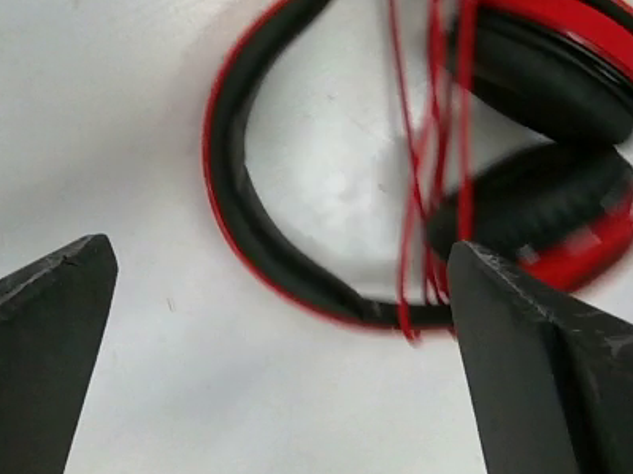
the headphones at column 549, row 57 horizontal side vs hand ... right
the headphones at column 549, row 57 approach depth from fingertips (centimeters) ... 10.7
